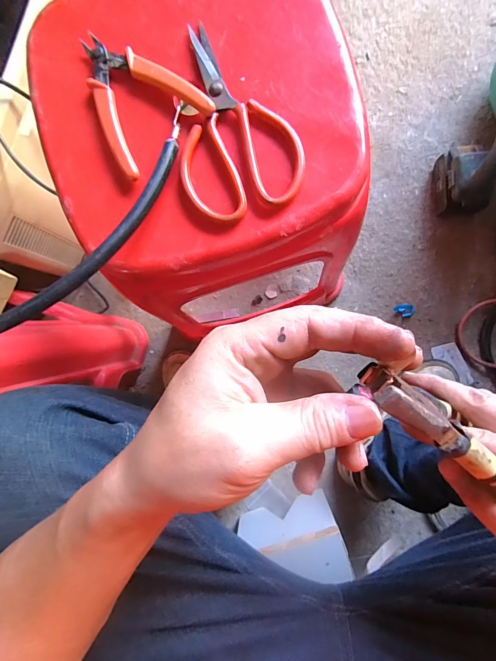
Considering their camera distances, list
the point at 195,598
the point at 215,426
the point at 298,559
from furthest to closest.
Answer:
the point at 298,559, the point at 195,598, the point at 215,426

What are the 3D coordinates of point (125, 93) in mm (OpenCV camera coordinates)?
(-101, -195, 286)

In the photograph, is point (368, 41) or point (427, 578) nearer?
point (427, 578)

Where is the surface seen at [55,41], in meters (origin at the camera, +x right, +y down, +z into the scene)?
(-0.158, -0.237, 0.284)

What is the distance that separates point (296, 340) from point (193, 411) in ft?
0.177

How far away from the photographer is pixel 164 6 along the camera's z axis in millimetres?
285

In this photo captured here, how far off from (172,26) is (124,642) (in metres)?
0.507

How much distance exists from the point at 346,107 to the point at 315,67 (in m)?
0.042

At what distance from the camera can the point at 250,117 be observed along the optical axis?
27.3 cm

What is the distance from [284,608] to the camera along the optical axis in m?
0.326

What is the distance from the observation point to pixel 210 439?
141mm

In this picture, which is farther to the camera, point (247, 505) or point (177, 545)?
point (247, 505)

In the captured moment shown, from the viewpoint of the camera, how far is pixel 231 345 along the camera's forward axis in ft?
0.507

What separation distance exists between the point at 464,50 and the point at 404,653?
966mm

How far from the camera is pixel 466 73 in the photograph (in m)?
0.685

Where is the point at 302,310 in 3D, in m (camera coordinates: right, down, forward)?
(0.024, -0.009, 0.155)

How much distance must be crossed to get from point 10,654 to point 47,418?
13.7 centimetres

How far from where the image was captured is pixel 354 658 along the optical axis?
308 millimetres

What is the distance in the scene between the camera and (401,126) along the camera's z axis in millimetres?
686

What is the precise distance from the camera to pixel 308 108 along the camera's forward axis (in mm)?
274

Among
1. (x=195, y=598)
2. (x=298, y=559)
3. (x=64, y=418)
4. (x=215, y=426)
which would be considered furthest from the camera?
(x=298, y=559)

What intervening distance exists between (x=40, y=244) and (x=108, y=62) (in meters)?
0.363

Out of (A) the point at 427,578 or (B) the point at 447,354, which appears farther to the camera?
(B) the point at 447,354
